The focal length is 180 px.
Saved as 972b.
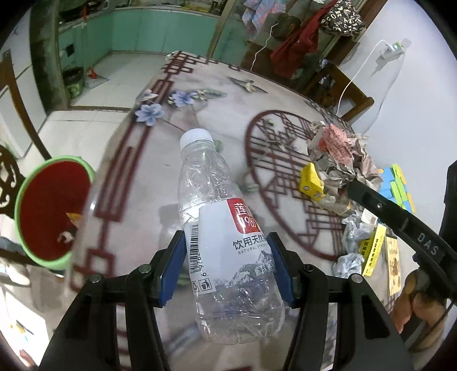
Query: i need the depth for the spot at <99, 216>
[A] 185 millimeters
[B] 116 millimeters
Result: A
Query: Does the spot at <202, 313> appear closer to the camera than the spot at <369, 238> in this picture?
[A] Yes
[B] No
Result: A
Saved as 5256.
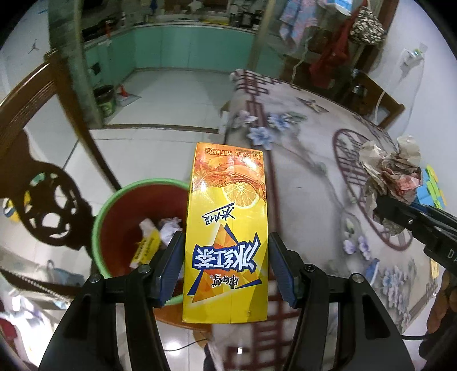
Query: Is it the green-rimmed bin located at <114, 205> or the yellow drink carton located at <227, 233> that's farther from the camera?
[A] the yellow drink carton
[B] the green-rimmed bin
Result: B
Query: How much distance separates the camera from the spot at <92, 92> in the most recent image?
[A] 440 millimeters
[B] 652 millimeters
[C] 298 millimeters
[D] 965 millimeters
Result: D
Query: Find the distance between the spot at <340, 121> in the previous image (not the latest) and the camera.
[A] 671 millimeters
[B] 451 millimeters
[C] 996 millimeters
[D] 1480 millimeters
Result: A
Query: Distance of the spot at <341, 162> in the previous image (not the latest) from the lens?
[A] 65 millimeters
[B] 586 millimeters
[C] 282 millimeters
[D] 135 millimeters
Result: D
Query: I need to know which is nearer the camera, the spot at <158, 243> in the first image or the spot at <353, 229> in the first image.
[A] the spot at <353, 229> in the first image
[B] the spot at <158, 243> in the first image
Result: B
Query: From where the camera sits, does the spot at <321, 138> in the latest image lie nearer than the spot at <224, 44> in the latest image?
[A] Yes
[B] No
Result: A
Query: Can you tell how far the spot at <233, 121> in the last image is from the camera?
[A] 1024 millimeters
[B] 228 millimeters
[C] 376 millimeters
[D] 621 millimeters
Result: C
